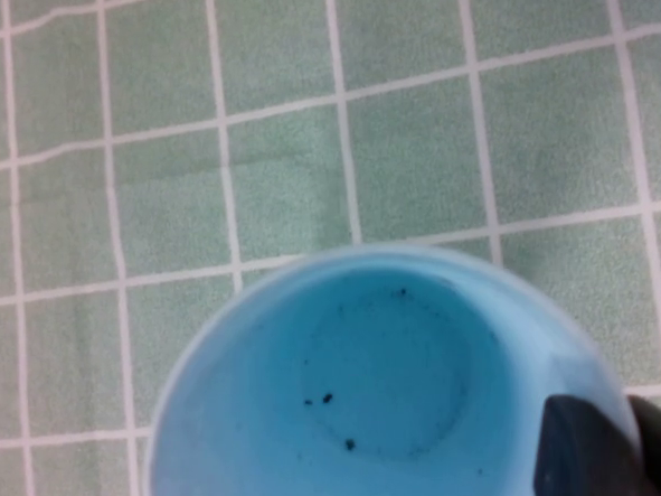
Measured from the camera, pixel (206, 233) is 0.232 metres away.
From the viewpoint of this photo, pixel (164, 192) is 0.237 metres away.
Pixel (162, 102) sits 0.240 metres from the camera.
The depth of pixel (39, 370) is 0.244 metres.
From the look of it, pixel (437, 111) is 0.215 metres from the camera.
From where the picture was taken, pixel (169, 104) is about 0.239 metres away.
